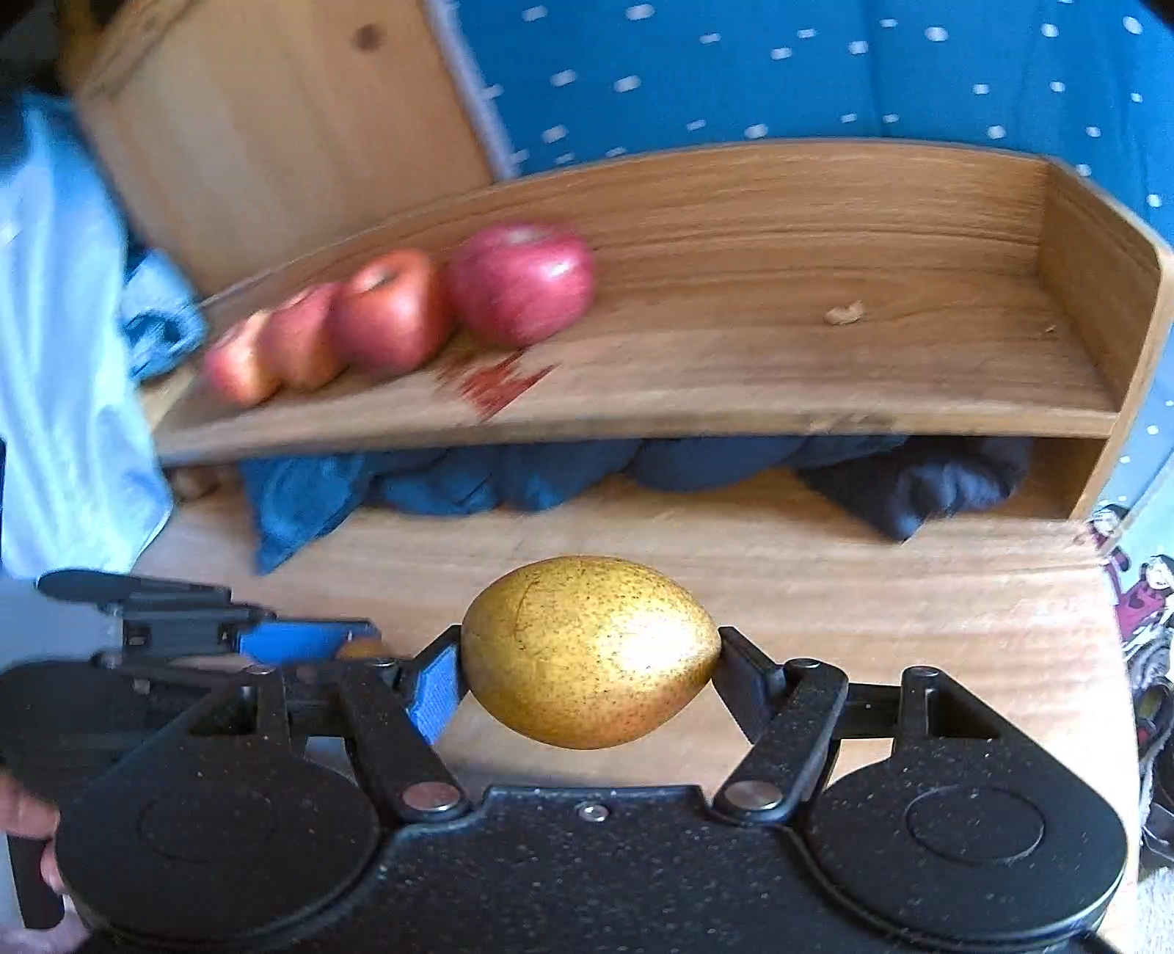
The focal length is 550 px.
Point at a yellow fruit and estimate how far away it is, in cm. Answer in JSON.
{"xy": [580, 650], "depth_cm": 11.5}
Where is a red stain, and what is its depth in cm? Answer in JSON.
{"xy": [491, 389], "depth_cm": 25.3}
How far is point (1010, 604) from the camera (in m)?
0.179
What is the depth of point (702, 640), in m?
0.123
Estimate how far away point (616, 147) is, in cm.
22.9
